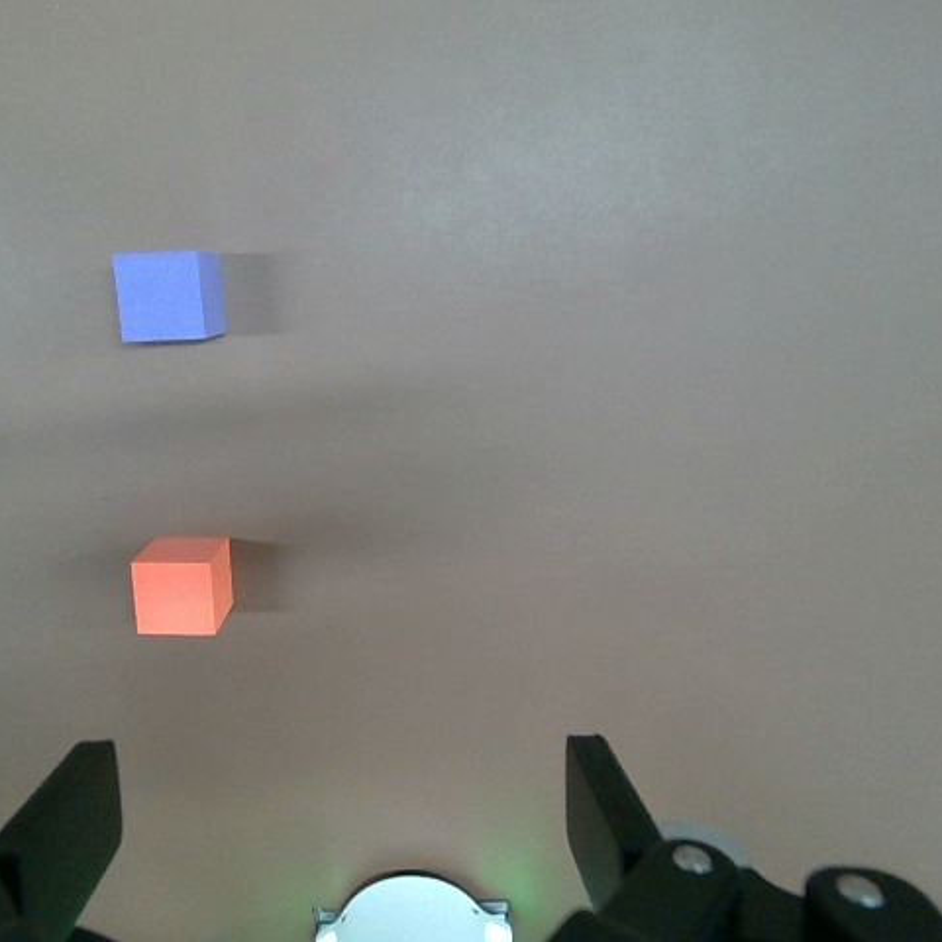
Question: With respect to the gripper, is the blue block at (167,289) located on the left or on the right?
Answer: Left

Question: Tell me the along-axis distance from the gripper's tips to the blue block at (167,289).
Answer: ~377 mm

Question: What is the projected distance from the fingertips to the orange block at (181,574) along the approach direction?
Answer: ~413 mm

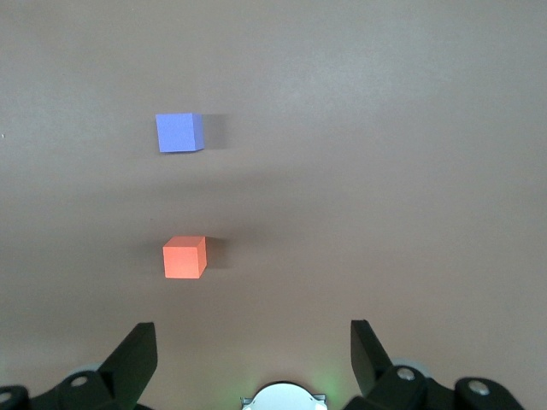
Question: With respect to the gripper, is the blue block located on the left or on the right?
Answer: Left

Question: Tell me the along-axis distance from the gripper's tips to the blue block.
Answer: ~385 mm

